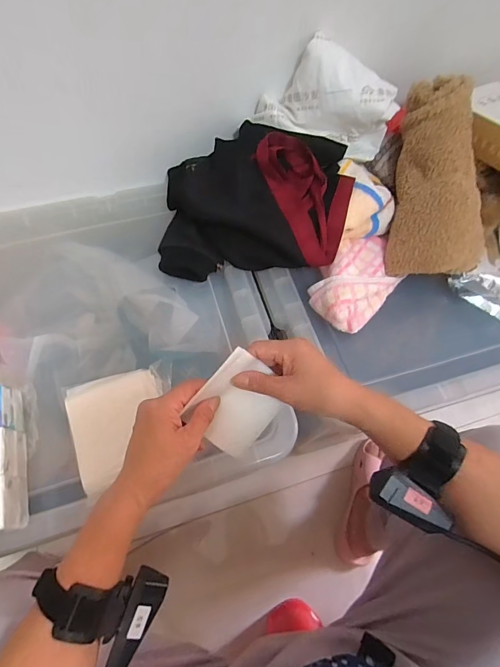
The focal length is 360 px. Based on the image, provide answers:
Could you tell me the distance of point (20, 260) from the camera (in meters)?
0.595

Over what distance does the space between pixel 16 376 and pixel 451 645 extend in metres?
0.592

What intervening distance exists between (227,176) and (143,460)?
15.51 inches

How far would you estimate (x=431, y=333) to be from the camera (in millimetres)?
637

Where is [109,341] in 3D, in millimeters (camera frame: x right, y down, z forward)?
(-205, 11, 533)

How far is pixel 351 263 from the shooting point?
52.0 cm

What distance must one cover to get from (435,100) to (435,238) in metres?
0.183

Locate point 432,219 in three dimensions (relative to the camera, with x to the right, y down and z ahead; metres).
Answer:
(0.245, -0.153, 0.489)

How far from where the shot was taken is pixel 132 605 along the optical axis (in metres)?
0.302

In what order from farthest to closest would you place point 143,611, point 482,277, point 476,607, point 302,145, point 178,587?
point 178,587 > point 482,277 > point 302,145 > point 476,607 > point 143,611

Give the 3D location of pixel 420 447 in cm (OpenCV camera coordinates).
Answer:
(15.4, 10.3, 32.9)

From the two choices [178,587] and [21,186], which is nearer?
[21,186]

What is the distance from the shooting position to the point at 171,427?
1.084ft

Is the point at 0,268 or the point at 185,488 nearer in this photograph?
the point at 185,488

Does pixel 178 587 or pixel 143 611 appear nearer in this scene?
pixel 143 611

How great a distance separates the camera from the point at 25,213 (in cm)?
58.7

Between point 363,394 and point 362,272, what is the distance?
0.242 m

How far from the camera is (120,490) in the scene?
12.34 inches

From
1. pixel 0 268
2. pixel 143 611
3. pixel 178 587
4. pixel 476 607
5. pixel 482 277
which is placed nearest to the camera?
pixel 143 611

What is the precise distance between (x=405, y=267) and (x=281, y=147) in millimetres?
238

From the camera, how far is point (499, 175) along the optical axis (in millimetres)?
547

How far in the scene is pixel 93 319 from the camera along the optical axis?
1.823 ft

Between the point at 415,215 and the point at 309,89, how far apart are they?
228 millimetres
